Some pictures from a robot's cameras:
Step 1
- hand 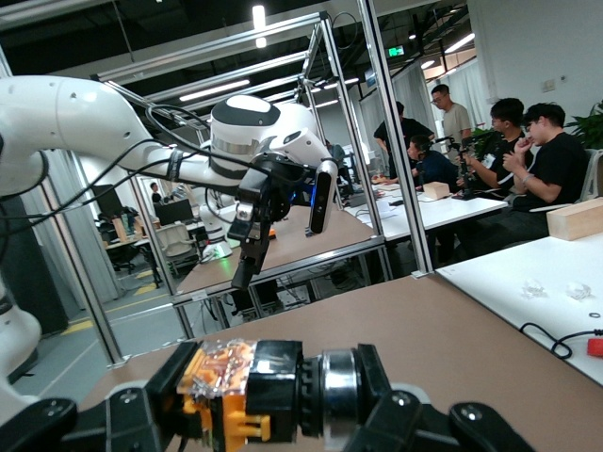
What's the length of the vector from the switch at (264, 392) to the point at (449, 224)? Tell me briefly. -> Approximately 205.9 cm.
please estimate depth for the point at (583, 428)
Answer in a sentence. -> Its depth is about 56.4 cm.
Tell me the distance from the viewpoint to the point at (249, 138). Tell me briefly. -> 50.9 cm from the camera.
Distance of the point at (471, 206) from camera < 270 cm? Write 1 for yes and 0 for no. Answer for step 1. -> 1
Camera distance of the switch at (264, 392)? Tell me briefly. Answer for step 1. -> About 12.2 cm.
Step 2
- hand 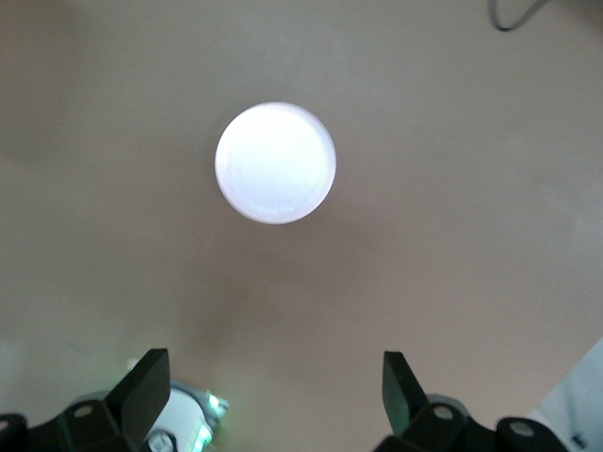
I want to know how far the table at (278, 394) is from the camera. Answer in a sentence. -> Its depth is about 72.4 cm.
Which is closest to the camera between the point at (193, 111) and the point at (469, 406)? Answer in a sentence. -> The point at (193, 111) is closer to the camera.
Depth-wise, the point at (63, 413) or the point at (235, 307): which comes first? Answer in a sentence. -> Pretty sure it's the point at (63, 413).
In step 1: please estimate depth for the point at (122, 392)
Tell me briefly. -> Roughly 11.4 cm.
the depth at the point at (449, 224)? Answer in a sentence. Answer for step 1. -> The depth is 201.1 cm.
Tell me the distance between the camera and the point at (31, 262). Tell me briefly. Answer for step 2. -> 62.2 cm or so.
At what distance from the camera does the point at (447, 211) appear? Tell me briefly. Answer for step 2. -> Depth: 61.8 cm.
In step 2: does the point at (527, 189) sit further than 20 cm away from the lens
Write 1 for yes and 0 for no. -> 1
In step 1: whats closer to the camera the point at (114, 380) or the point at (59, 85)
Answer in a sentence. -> The point at (59, 85) sits closer.
